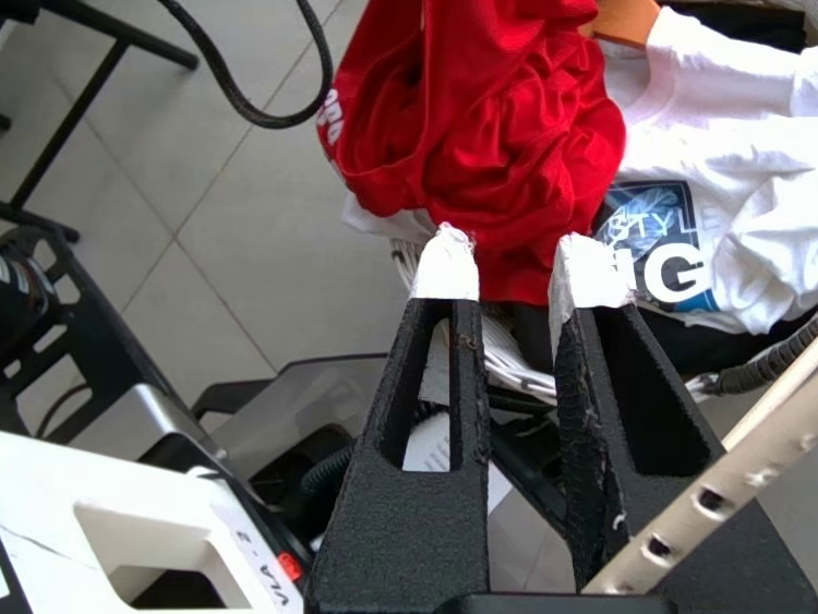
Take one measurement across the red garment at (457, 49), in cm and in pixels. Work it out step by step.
Physical size ≈ 19.3 cm
Edges: (367, 9), (623, 125)
Size in the image = √((623 - 367)² + (125 - 9)²) = 281 px
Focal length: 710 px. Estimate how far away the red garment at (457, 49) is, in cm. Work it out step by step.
Distance = focal length · physical size / size in the image = 710 · 19.3 / 281 = 48.8 cm
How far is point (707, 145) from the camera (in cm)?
45.2
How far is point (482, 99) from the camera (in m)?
0.456
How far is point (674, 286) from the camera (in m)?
0.463
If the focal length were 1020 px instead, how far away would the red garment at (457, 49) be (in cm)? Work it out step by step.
Distance = focal length · physical size / size in the image = 1020 · 19.3 / 281 = 70.1 cm
